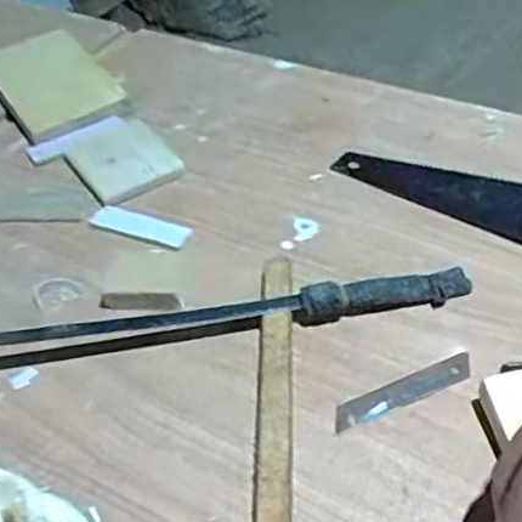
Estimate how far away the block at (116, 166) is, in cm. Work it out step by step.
Endpoints: (78, 177), (163, 139)
Actual span: about 7.6 cm
Span in pixels = sqrt((163 - 78)^2 + (177 - 139)^2) = 93 px
Focal length: about 740 px
Distance = focal length * actual span / span in pixels = 740 * 7.6 / 93 = 60.5 cm
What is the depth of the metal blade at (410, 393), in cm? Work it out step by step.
Endpoints: (334, 423), (470, 363)
Actual span: about 8.7 cm
Span in pixels = sqrt((470 - 334)^2 + (423 - 363)^2) = 149 px
Distance = focal length * actual span / span in pixels = 740 * 8.7 / 149 = 43.2 cm
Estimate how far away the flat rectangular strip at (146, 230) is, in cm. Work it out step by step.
Endpoints: (93, 213), (187, 240)
Actual span: about 7.2 cm
Span in pixels = sqrt((187 - 93)^2 + (240 - 213)^2) = 98 px
Distance = focal length * actual span / span in pixels = 740 * 7.2 / 98 = 54.4 cm
